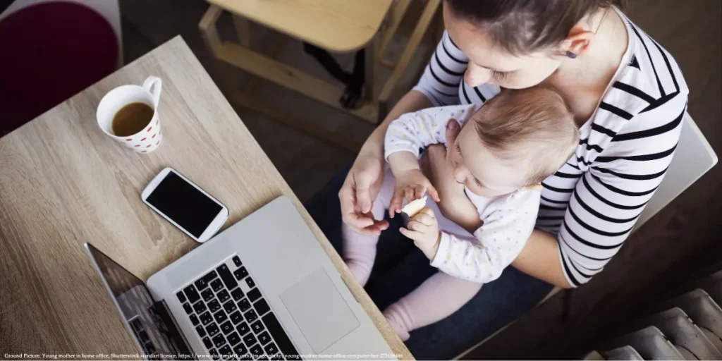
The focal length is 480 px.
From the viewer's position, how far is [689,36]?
1.80 meters

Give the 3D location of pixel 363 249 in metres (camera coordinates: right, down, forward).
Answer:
(0.01, 0.14, 0.99)

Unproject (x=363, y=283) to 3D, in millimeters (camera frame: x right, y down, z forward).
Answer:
(5, 217, 1020)

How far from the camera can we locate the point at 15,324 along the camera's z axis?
72cm

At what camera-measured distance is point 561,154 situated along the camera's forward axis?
735 millimetres

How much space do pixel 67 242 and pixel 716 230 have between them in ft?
5.81

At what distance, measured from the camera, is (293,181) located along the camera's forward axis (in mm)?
1702

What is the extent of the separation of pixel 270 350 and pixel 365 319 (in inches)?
6.0

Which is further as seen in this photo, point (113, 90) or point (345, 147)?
point (345, 147)

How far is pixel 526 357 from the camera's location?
1448 mm

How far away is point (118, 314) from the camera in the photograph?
2.43 ft

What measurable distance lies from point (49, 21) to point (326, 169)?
92 cm

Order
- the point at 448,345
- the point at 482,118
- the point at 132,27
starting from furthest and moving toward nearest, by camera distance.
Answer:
the point at 132,27 > the point at 448,345 > the point at 482,118

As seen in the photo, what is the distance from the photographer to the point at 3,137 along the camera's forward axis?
0.83m

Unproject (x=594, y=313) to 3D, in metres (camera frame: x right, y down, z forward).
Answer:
(0.72, 0.41, 1.48)

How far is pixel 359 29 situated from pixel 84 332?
824mm

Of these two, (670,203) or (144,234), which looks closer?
(144,234)

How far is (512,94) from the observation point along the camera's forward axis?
0.76 metres

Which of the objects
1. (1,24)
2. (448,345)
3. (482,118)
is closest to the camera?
(482,118)

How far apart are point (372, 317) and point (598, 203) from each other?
1.35 ft

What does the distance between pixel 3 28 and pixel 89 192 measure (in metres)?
0.81

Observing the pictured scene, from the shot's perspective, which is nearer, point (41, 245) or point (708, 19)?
point (41, 245)

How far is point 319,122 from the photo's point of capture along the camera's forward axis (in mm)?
1776
